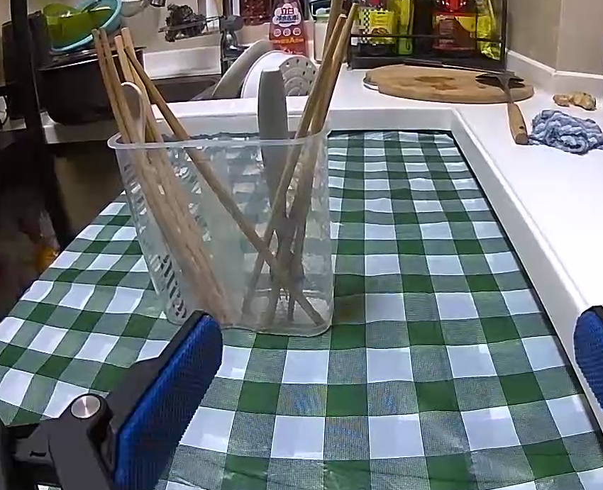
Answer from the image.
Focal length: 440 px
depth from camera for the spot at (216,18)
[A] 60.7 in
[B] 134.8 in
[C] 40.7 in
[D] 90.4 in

C

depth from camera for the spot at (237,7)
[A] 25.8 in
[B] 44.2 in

B

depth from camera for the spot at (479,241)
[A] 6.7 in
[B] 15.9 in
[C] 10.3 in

B

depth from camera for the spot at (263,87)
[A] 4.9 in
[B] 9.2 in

B

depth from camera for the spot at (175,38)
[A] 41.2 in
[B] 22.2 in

A

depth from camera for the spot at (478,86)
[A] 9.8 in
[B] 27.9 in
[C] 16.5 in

B

